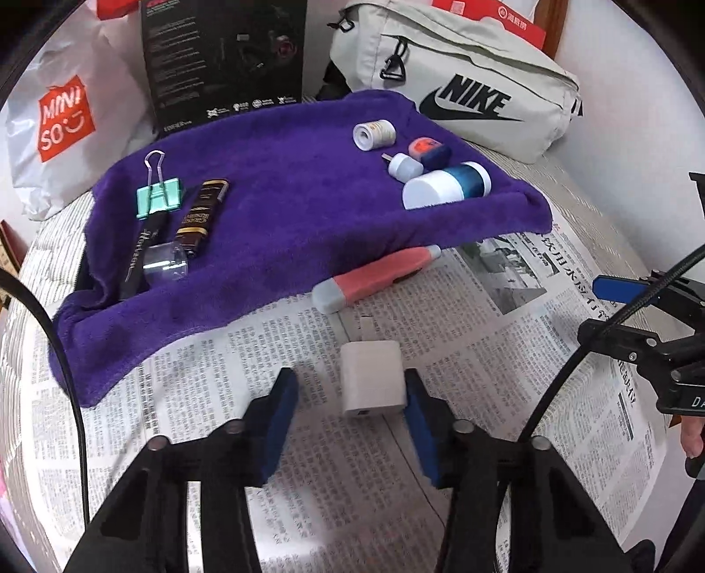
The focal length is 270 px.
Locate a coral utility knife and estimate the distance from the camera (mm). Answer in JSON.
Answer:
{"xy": [375, 276], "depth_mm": 148}

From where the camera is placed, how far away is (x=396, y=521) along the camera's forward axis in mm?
91

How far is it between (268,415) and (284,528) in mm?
60

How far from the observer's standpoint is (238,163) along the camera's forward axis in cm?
21.2

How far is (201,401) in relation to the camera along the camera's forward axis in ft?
0.379

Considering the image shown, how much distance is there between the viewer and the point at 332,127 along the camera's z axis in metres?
0.252

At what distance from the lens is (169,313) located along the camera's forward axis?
0.111m

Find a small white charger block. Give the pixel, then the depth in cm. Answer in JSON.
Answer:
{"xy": [372, 381], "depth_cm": 10.5}

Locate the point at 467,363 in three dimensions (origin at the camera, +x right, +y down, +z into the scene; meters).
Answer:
(0.066, 0.032, 0.138)

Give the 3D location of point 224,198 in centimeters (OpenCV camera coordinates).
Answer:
(-9.7, -8.4, 18.4)

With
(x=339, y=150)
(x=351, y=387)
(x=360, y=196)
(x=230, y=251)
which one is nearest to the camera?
(x=351, y=387)

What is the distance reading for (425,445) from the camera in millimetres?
77

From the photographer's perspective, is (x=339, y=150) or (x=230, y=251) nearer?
(x=230, y=251)

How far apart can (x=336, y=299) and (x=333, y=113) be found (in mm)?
236

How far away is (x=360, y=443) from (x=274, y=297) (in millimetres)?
85

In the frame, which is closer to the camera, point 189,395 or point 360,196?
point 189,395

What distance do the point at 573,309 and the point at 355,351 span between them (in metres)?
0.187

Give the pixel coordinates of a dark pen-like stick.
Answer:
(141, 251)

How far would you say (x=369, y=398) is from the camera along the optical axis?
10.1 centimetres

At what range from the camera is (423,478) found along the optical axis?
10.3 cm

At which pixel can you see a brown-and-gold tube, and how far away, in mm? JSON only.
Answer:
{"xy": [201, 216], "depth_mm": 159}

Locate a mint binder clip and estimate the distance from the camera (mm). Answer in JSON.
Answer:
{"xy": [159, 201], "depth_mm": 168}

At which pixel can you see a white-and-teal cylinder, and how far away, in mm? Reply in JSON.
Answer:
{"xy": [445, 185], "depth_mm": 159}
